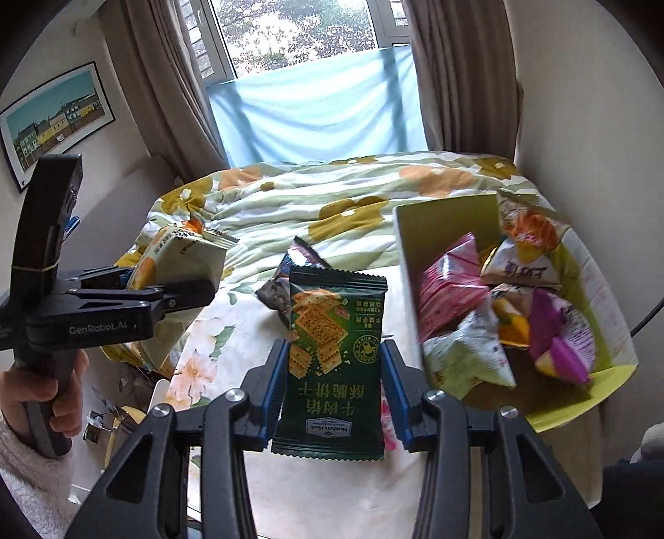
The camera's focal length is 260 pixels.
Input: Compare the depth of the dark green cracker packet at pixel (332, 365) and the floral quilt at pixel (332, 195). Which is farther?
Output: the floral quilt
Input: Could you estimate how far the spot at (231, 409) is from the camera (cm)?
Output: 6.6 centimeters
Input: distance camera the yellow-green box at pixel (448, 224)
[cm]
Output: 34.7 centimeters
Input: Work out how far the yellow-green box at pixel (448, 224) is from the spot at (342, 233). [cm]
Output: 47.9 centimeters
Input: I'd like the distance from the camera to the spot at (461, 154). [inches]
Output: 42.0 inches
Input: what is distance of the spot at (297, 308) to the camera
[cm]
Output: 11.8 centimeters
